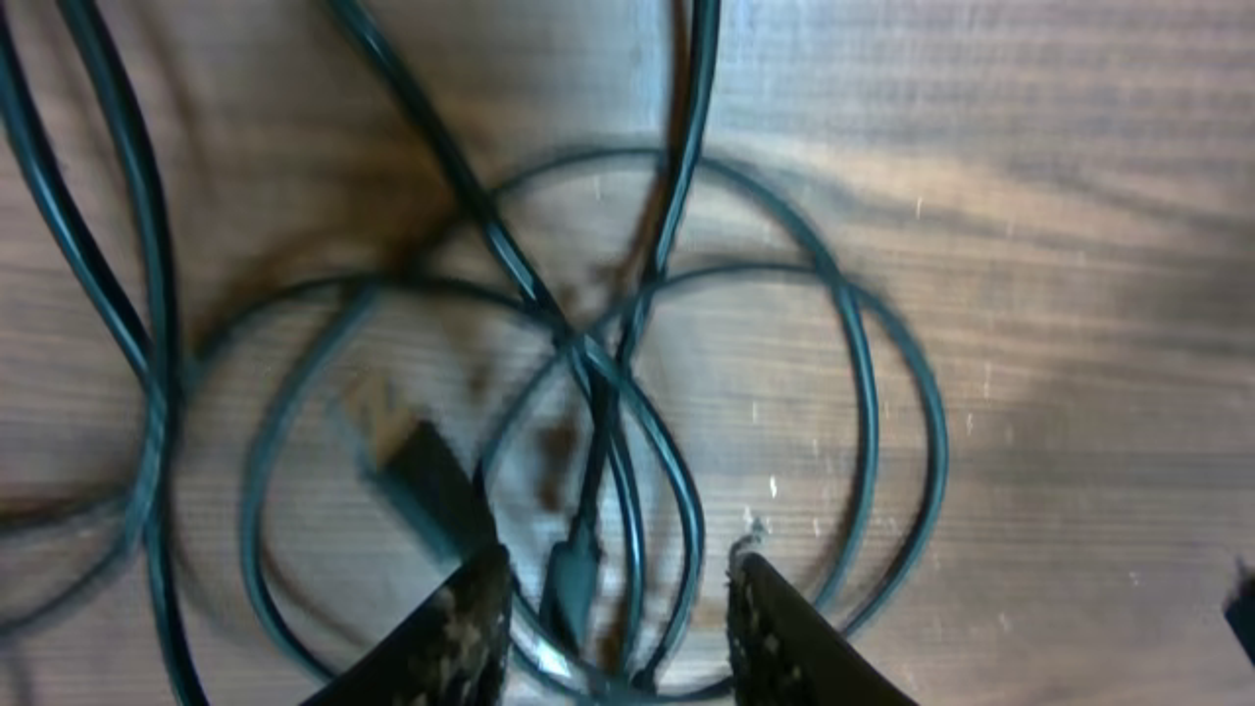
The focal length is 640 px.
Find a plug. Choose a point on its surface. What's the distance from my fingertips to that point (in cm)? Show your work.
Where the fingertips would meet: at (623, 580), depth ≈ 9.5 cm
Plug: at (412, 469), depth ≈ 14.5 cm
Forward = object depth - fingertip depth = 14.5 - 9.5 = 5.0 cm
Right of the fingertips ≈ -4.9 cm
Down from the fingertips ≈ -0.7 cm
Straight-line distance = sqrt(forward^2 + right^2 + down^2) = sqrt(5.0^2 + (-4.9)^2 + (-0.7)^2) = 7.0 cm
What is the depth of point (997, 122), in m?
0.13
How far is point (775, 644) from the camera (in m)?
0.07
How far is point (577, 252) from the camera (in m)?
0.13
